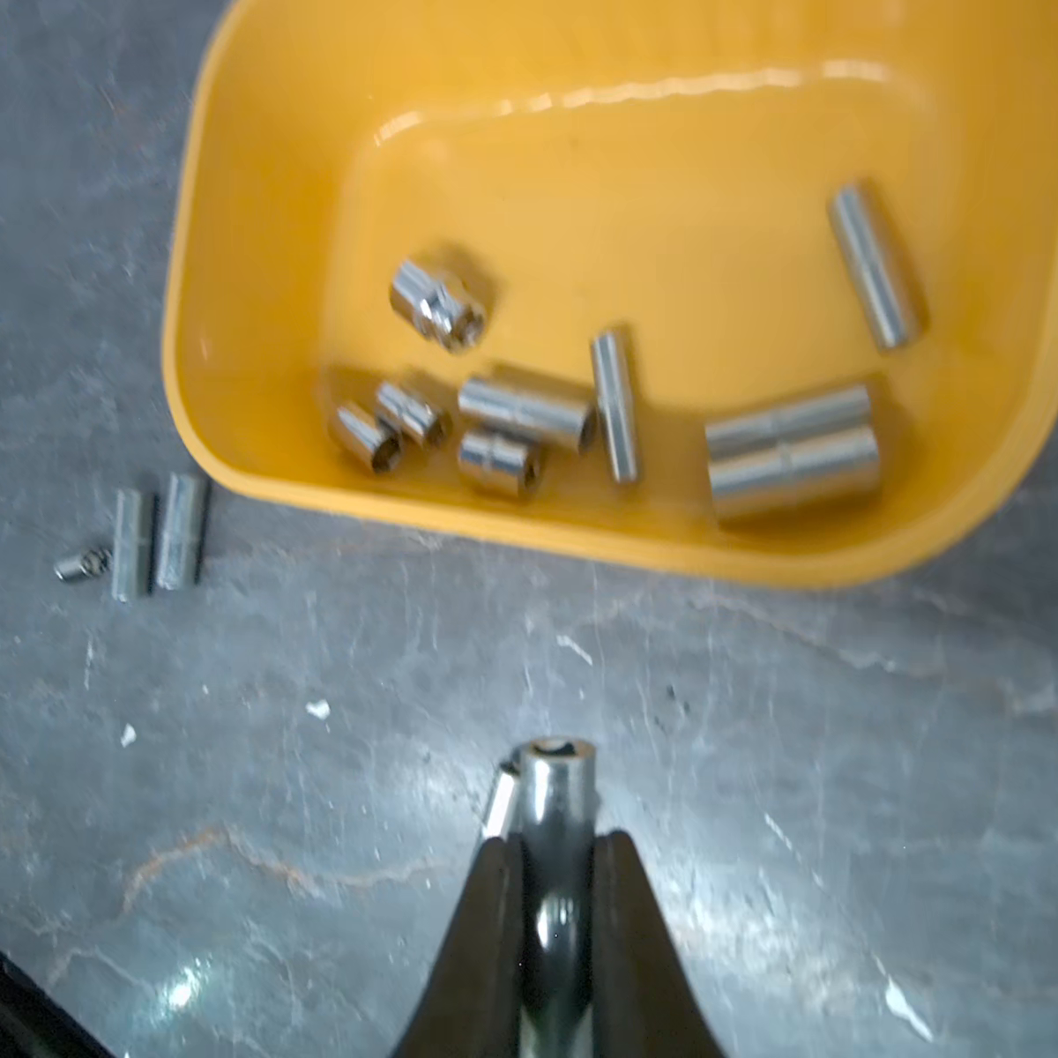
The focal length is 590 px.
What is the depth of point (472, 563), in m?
0.228
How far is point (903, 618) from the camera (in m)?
0.176
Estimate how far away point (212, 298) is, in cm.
20.4
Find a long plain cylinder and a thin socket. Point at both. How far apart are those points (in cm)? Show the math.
Long plain cylinder: pixel (786, 475), depth ≈ 17.0 cm
Thin socket: pixel (874, 270), depth ≈ 17.1 cm
Offset across the image ≈ 6.1 cm
Depth offset = 17.1 − 17.0 = 0.1 cm
Distance = √(offset across the image² + depth offset²) = √(6.1² + 0.1²) = 6.1 cm
